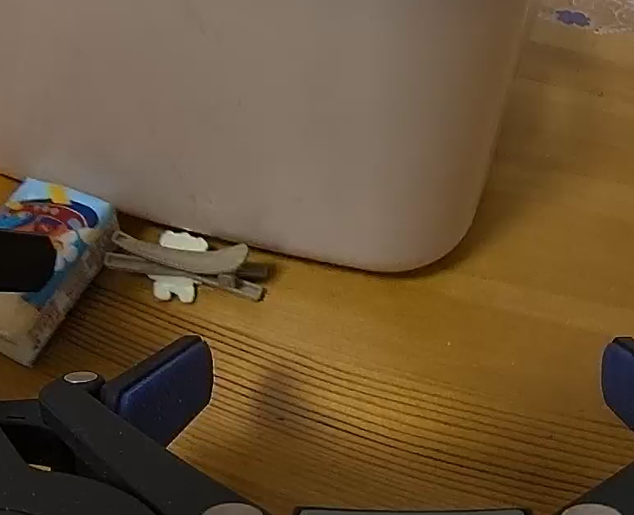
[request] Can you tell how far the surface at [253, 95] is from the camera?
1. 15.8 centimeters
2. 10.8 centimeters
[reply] 1. 15.8 centimeters
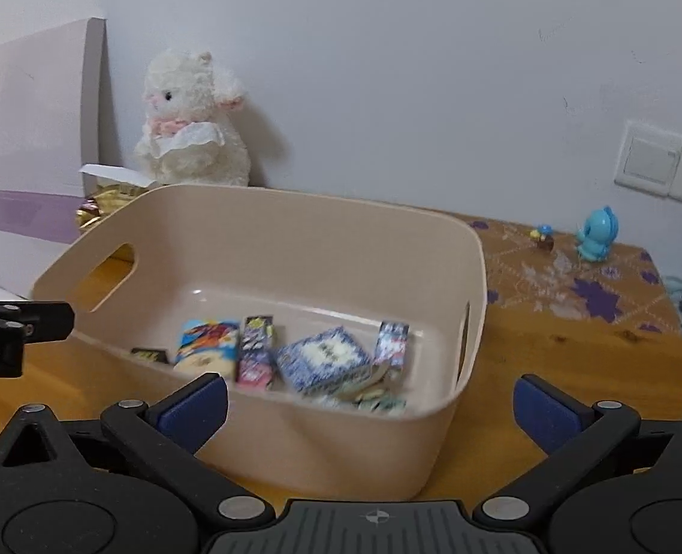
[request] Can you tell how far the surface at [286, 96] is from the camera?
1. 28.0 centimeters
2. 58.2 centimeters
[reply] 2. 58.2 centimeters
